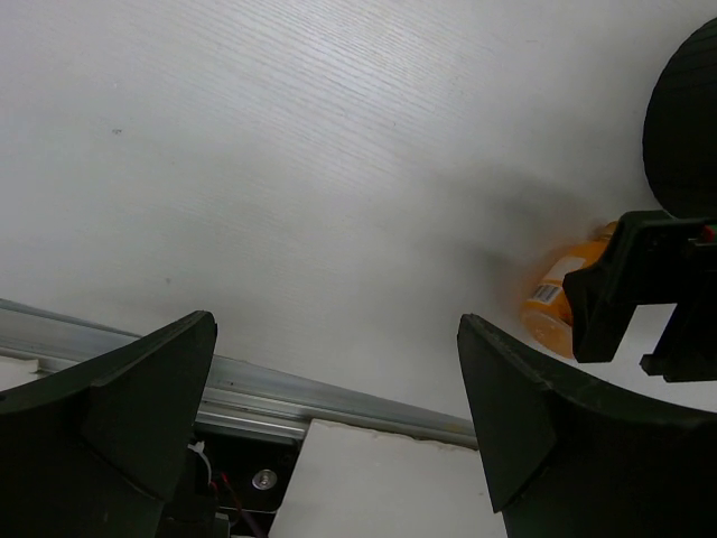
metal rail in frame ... Y
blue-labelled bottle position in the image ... no blue-labelled bottle in this image
